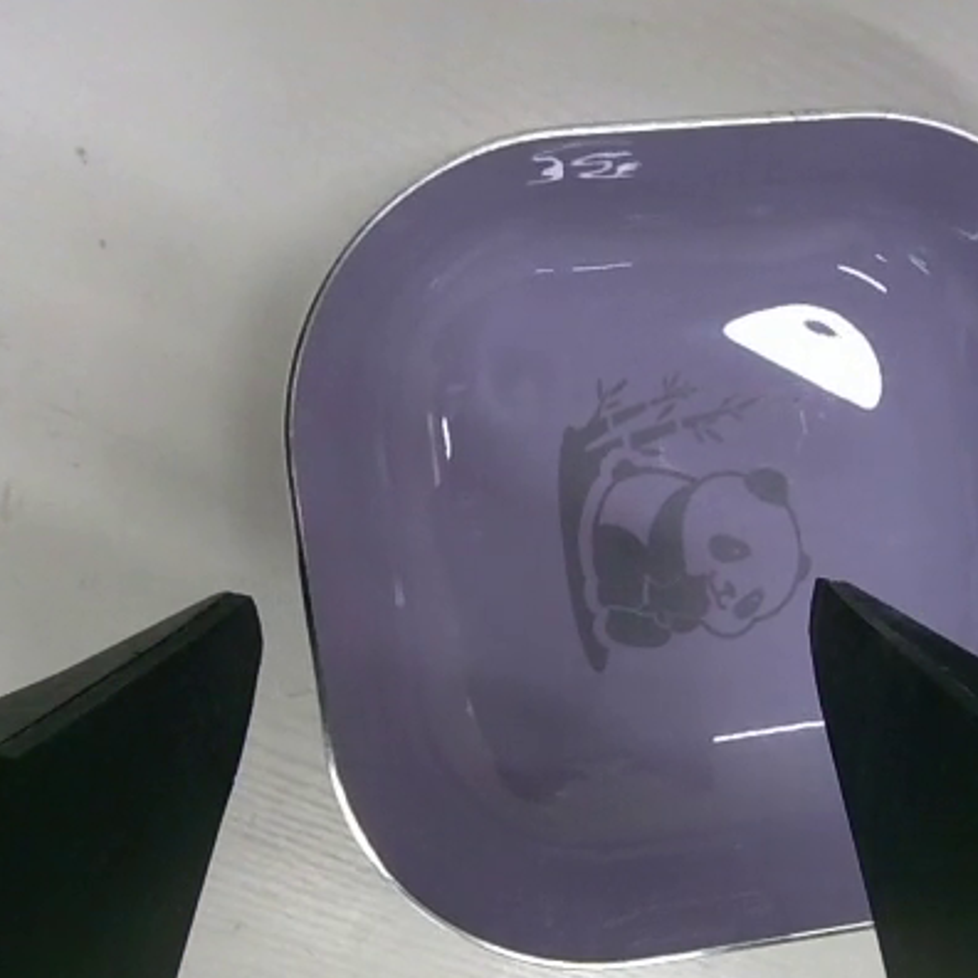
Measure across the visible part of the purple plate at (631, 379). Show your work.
Actual size ~ 14.3 cm
Edges: (687, 125), (748, 941)
Size in pixels = sqrt((748 - 687)**2 + (941 - 125)**2) = 818 px
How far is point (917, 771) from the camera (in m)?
0.104
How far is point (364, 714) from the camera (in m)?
0.185
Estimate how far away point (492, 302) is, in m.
0.181
